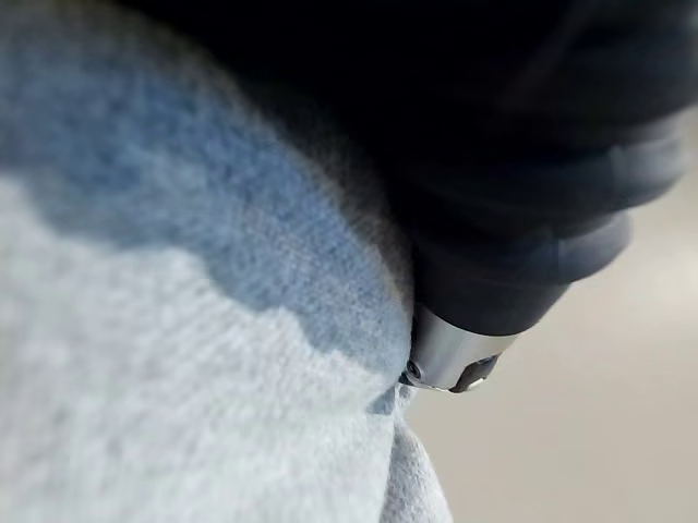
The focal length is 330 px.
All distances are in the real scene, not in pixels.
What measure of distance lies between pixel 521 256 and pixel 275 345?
4.8cm

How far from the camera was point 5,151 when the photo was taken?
31mm

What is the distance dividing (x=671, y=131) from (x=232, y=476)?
0.278 feet

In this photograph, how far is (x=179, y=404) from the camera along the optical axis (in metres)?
0.050

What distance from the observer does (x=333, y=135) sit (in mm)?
61

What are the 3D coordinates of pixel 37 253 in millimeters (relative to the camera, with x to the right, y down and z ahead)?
(-39, -2, 40)

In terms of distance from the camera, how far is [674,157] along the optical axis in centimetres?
4.7

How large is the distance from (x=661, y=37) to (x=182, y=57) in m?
0.056

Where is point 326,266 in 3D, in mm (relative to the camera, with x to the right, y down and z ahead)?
(-6, -1, 64)

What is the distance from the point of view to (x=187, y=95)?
4.5 centimetres

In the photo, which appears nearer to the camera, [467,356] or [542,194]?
[542,194]

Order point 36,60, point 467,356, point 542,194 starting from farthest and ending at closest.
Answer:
point 467,356
point 542,194
point 36,60

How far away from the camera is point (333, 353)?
69 mm

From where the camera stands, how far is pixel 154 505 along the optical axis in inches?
1.81

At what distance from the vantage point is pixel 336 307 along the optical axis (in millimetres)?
67

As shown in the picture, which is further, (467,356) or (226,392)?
(467,356)

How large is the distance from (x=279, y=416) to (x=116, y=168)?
0.050 m

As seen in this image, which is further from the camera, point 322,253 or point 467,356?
point 467,356

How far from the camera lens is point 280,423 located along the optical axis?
65mm

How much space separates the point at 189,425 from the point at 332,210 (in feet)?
0.140

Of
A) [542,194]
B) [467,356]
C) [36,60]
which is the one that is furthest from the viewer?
[467,356]

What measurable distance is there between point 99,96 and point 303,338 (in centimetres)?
4.7

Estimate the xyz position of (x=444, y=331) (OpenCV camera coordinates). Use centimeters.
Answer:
(2.1, 1.4, 7.8)
